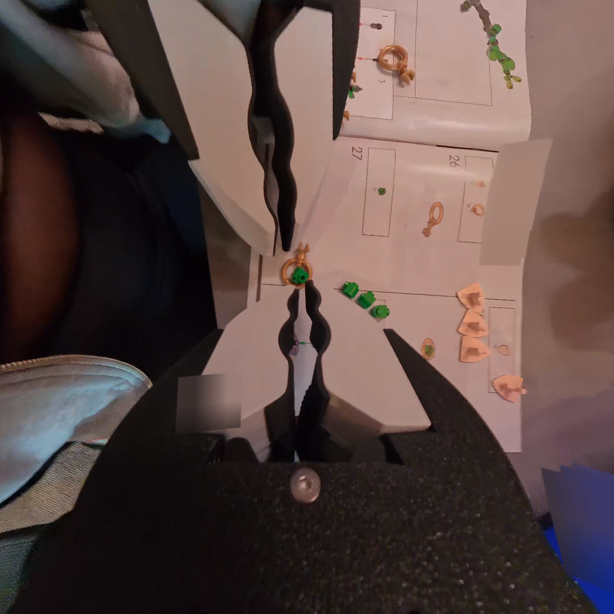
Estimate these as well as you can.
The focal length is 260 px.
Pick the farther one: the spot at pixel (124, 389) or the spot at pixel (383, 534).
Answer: The spot at pixel (124, 389).
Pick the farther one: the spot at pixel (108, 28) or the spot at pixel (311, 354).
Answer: The spot at pixel (311, 354).
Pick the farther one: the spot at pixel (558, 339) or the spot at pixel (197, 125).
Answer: The spot at pixel (558, 339).
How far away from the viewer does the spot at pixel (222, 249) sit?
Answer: 156 mm.
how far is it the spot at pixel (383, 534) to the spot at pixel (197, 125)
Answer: 122 mm.
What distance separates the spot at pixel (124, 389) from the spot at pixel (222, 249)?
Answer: 162 mm.
